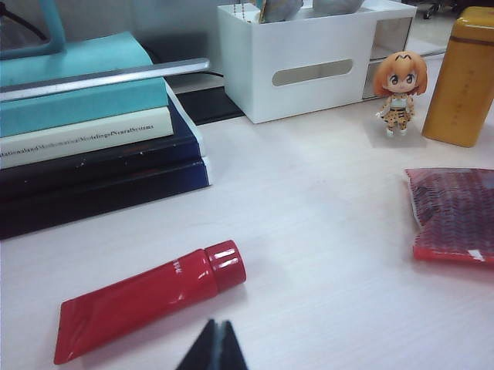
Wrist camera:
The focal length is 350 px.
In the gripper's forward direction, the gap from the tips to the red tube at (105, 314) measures 0.086m.
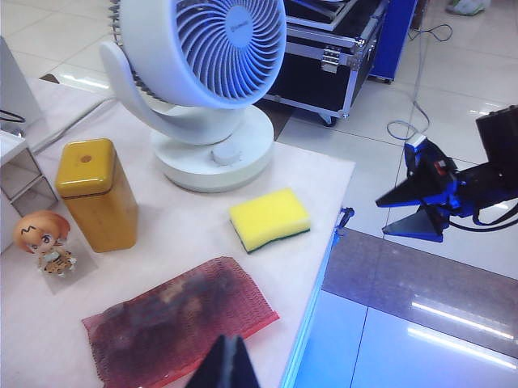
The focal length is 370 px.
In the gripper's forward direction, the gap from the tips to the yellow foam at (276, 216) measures 0.379m.
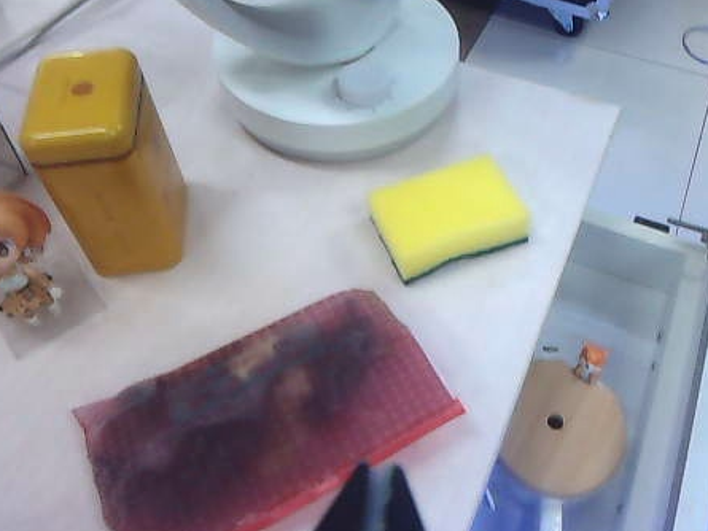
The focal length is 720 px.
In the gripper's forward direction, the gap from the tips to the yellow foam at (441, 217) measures 0.376m.
